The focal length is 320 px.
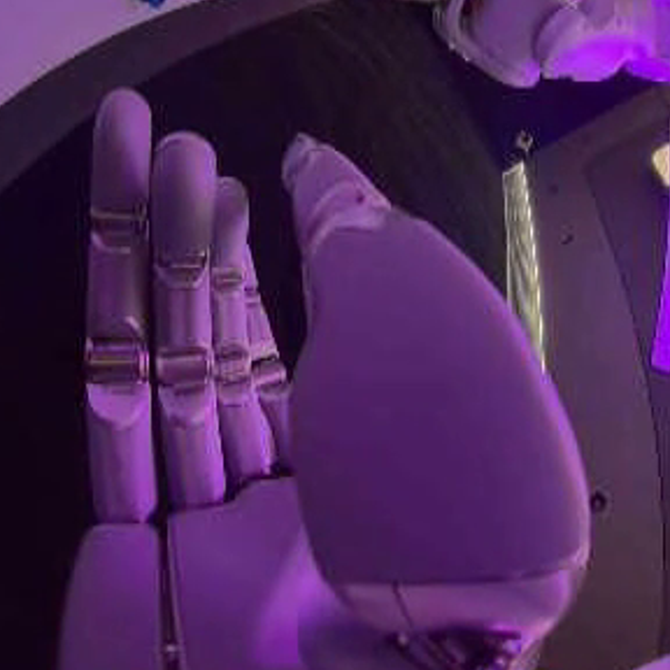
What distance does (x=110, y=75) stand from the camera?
20.6 cm

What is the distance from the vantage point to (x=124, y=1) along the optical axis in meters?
0.144

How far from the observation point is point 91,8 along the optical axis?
0.124 metres

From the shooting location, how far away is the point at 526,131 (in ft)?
6.987

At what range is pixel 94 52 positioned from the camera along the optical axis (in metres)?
0.166

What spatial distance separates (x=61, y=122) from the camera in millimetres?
187
